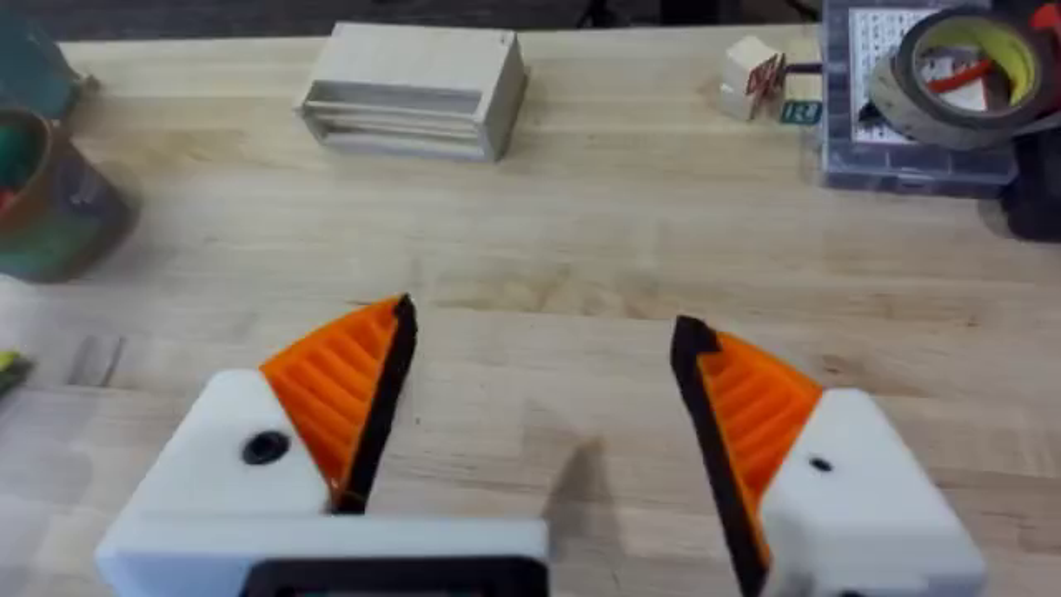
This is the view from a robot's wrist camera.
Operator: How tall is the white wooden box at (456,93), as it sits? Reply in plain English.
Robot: I'd say 2.1 inches.
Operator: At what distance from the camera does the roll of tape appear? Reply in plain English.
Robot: Depth: 17.4 inches.
